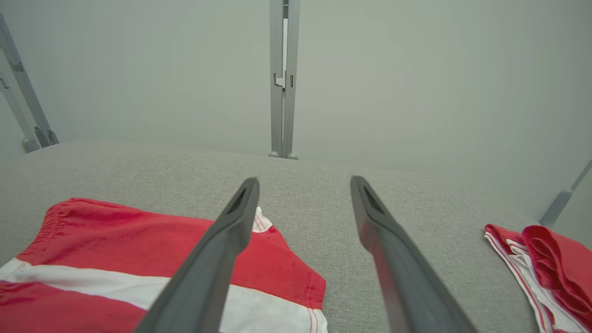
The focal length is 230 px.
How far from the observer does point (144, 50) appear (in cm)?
72.2

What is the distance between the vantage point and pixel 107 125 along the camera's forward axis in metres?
0.88

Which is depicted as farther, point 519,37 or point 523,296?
point 519,37

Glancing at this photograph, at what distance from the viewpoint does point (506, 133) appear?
2.220ft

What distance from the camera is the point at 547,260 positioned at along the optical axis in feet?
0.83

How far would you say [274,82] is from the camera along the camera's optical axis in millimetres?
713

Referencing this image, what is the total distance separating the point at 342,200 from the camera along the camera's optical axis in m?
0.37

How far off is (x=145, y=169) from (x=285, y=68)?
1.560 ft

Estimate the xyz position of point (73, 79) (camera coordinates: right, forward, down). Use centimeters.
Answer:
(-83.1, 81.0, -32.0)

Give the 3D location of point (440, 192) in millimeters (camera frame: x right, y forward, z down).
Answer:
(273, 425, 50)

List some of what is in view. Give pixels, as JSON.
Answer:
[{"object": "bunched garment", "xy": [550, 263]}]

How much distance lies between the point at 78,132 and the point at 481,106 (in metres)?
1.48

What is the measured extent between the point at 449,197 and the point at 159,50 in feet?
2.92

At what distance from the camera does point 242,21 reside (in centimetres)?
64.6

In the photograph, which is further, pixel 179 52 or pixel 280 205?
pixel 179 52

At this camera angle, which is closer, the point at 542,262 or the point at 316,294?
the point at 316,294

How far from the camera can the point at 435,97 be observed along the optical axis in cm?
66.2

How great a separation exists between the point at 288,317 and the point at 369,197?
0.523 feet
